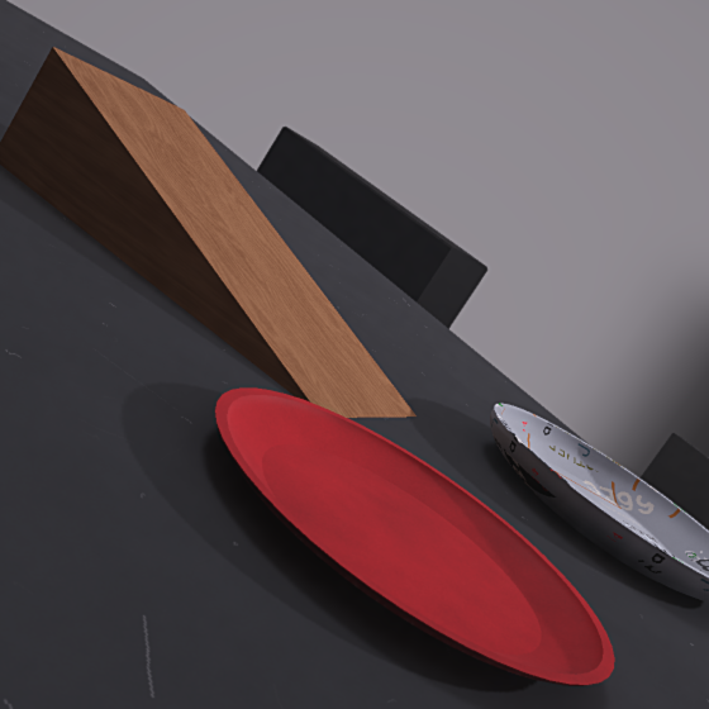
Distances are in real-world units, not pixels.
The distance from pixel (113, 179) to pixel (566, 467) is 29.9 cm.
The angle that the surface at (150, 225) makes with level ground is 90°.
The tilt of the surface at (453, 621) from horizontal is 0°.
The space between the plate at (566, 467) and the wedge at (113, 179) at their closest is 3.9 cm.
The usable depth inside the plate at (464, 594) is 0.8 cm.
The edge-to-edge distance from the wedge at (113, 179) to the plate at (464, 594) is 2.6 cm.
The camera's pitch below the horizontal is 11°.
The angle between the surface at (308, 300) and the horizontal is 16°.
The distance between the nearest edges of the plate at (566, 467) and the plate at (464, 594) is 8.9 cm.
